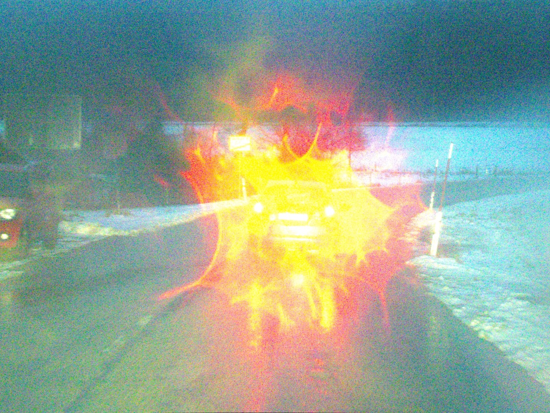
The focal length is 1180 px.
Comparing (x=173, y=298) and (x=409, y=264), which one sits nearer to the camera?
(x=173, y=298)

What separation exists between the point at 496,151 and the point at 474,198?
3.39 feet

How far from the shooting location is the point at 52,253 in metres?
21.1

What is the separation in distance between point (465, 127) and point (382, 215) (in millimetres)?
4430

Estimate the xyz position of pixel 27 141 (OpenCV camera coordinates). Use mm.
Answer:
(-5800, -1498, 27493)

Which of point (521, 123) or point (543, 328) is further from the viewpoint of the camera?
point (521, 123)

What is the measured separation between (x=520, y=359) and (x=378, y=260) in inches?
524

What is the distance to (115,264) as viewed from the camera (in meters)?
19.2

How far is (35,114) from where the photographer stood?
27.5 m

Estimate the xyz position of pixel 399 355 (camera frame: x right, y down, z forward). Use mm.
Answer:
(1136, 1348, 10766)

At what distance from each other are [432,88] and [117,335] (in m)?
14.0

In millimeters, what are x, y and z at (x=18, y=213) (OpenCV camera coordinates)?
(-4247, 114, 19427)

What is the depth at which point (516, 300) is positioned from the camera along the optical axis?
51.6 ft

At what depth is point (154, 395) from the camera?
823 cm

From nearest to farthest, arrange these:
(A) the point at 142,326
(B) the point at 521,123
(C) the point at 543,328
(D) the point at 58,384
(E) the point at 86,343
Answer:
(D) the point at 58,384 → (E) the point at 86,343 → (A) the point at 142,326 → (C) the point at 543,328 → (B) the point at 521,123

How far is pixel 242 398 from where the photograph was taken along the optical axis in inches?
322

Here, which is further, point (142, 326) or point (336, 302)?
point (336, 302)

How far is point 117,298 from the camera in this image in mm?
14033

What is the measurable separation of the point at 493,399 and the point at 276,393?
5.08 ft

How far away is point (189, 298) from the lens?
14600 mm

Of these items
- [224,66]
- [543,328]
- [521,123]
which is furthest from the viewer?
[224,66]

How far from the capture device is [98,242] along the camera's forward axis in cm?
2473

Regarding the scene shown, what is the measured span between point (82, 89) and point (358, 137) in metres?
47.9
